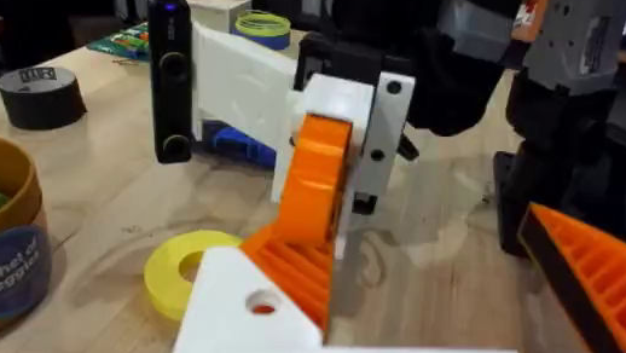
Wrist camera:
The estimated depth of point column 86, row 227 from the camera is 40.6 cm.
Between point column 326, row 82 and point column 595, row 9, the one that comes first in depth is point column 326, row 82.
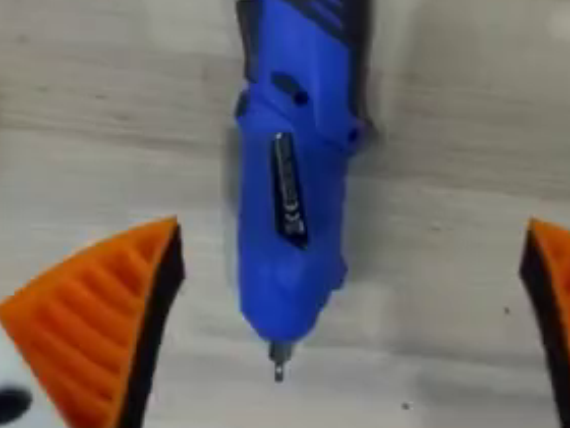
The estimated depth of the screwdriver located at column 292, row 125 from the camera is 30.8 cm.
